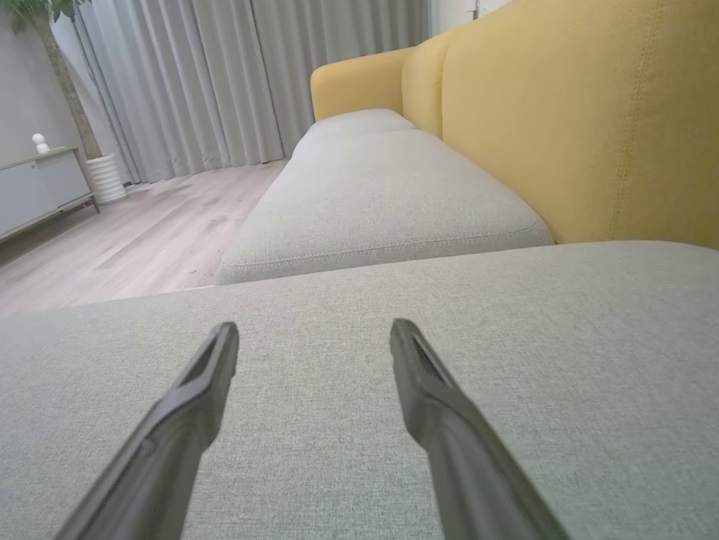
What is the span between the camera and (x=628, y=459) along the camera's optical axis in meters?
0.20

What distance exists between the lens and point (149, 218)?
235.7 cm

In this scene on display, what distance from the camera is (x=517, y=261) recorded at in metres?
0.43

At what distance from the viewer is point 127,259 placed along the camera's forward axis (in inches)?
67.29

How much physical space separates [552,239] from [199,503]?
2.061 ft

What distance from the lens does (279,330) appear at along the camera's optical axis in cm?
32.8

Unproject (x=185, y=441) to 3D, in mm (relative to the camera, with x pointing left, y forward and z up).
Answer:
(34, 68, -33)

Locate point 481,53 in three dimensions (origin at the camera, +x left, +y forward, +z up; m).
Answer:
(-0.302, 1.041, 0.541)

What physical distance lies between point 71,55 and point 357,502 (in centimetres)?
421.5

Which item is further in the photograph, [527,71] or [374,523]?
[527,71]

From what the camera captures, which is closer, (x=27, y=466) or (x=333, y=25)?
(x=27, y=466)

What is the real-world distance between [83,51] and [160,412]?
435.7 cm

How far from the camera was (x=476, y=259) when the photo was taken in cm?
45.6

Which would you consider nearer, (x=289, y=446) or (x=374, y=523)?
(x=374, y=523)

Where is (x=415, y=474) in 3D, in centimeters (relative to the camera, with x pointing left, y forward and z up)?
(-3.0, 20.0, -10.9)

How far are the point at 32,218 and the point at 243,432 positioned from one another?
2.71m

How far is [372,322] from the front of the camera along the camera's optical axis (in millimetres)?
328

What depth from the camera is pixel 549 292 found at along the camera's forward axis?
1.167ft

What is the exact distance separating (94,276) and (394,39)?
3.01m

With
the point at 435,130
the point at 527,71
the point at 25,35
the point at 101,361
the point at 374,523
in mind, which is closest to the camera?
the point at 374,523

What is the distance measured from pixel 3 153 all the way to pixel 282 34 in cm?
232.6

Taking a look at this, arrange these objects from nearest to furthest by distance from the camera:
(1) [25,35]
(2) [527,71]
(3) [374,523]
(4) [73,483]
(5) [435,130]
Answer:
(3) [374,523] → (4) [73,483] → (2) [527,71] → (5) [435,130] → (1) [25,35]

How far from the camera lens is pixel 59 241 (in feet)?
7.14
